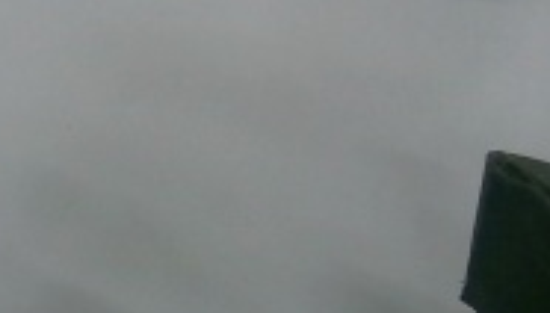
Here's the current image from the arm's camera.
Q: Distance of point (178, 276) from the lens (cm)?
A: 12.1
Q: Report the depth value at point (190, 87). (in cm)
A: 14.2
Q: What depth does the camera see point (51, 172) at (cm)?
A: 12.7
